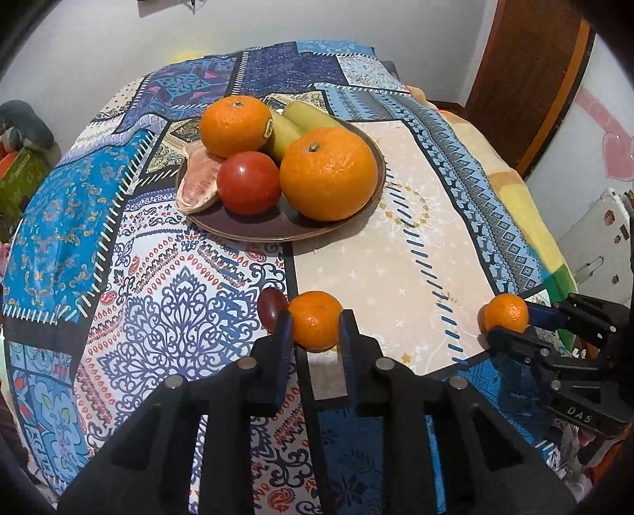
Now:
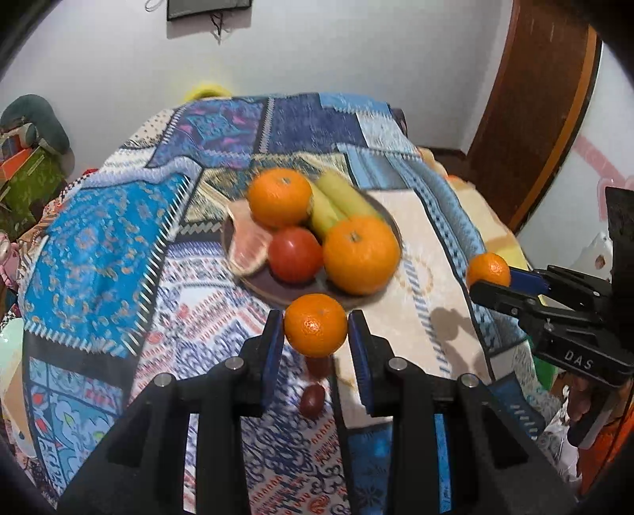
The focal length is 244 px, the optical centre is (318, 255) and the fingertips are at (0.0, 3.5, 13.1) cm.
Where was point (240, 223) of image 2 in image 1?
[193, 161]
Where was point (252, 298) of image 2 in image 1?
[205, 239]
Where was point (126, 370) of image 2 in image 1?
[81, 336]
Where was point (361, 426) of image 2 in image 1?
[335, 398]
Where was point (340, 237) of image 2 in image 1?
[296, 152]
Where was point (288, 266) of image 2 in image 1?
[239, 194]
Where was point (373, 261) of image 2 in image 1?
[339, 175]
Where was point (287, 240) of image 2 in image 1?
[236, 165]
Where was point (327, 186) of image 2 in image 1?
[296, 114]
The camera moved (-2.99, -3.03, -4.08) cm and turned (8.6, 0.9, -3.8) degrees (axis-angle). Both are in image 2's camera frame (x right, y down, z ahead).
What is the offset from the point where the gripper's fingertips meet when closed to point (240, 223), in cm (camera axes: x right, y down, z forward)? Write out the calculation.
Same point in image 1: (193, 161)
Lens distortion: too large to triangulate
Depth by eye ≈ 23.1 cm
Right of the camera ≈ -7.7 cm
Down from the camera ≈ -3.1 cm
Offset = (right, down, depth) − fingertips = (-7.7, -3.1, 23.1) − (0.0, 3.5, 13.1) = (-7.7, -6.6, 10.0) cm
Between the fingers? no
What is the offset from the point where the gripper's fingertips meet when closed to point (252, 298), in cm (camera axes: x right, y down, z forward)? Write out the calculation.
Same point in image 1: (205, 239)
Lens distortion: too large to triangulate
Depth by eye ≈ 21.2 cm
Right of the camera ≈ -5.9 cm
Down from the camera ≈ 3.9 cm
Offset = (right, down, depth) − fingertips = (-5.9, 3.9, 21.2) − (0.0, 3.5, 13.1) = (-5.9, 0.4, 8.1) cm
Between the fingers? no
